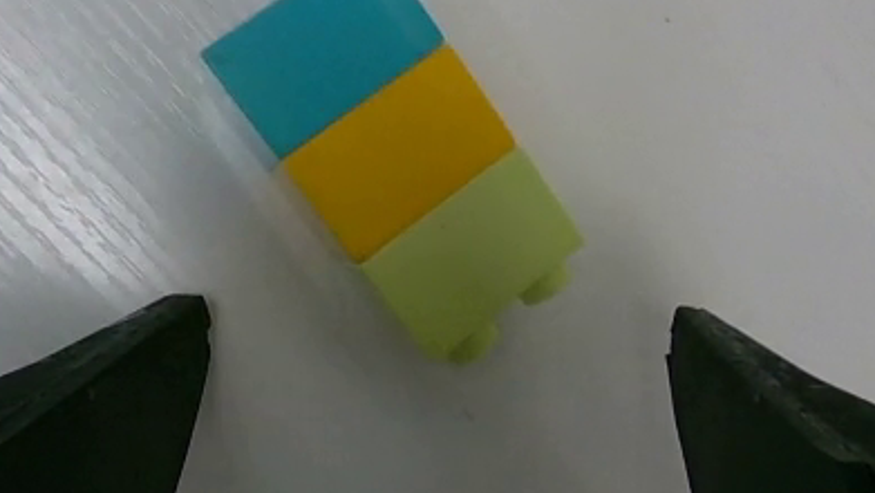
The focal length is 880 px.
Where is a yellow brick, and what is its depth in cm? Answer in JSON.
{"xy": [394, 157], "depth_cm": 13.3}
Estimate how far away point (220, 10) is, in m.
0.160
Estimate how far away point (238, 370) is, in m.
0.159
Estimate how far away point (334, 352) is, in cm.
16.4
